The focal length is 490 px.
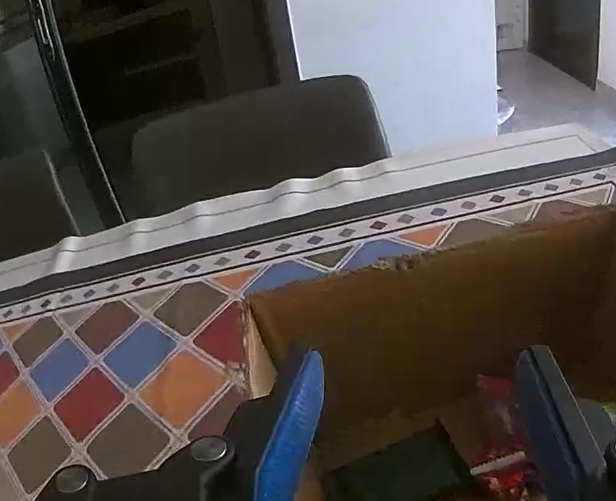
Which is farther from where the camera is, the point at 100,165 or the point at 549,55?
the point at 549,55

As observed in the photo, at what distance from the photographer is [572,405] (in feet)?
0.27

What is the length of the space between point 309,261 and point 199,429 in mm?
218

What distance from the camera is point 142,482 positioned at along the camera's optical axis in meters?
0.08

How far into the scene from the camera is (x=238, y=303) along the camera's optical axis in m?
0.49

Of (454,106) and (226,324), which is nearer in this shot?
(226,324)

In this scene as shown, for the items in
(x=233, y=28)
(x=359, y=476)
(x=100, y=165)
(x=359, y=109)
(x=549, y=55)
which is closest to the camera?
(x=359, y=476)

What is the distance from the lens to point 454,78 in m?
1.36

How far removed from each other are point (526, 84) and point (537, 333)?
9.392 feet

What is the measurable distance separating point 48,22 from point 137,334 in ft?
4.07

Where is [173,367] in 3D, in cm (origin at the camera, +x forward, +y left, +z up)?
(43.8, 13.0, -10.8)

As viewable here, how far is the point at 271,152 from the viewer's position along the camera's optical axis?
680mm

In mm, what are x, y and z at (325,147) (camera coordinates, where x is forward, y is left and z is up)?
(679, -22, 144)

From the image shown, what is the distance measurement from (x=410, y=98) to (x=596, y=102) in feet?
5.36

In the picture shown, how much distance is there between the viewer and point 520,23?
3.09 meters

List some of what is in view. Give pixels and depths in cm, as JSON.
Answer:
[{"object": "red wrapped snack", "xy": [500, 440], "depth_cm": 27.6}, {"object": "dark green packet", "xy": [397, 483], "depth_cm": 27.9}]

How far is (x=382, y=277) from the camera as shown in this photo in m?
0.25

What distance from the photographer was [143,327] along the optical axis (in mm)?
491
